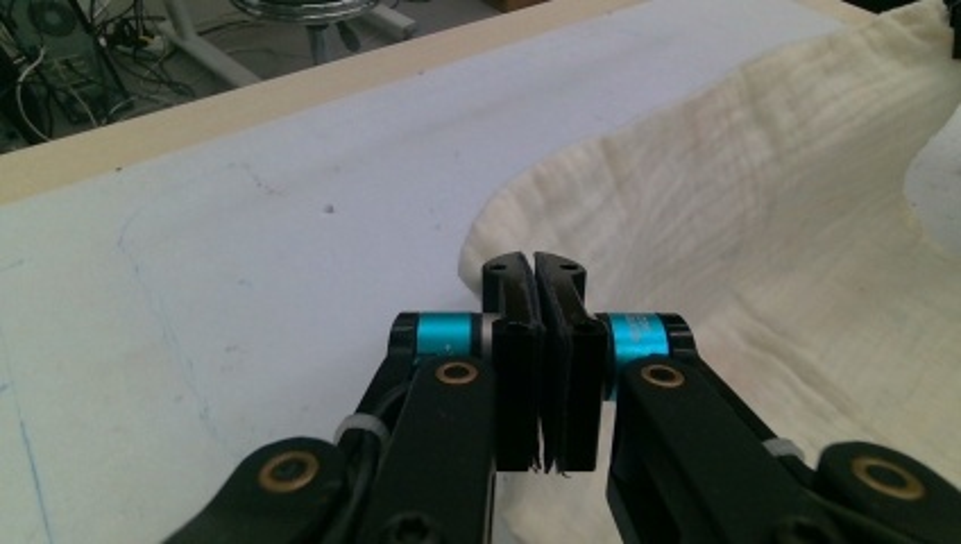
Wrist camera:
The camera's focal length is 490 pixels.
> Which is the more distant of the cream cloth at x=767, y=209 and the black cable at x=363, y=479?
The cream cloth.
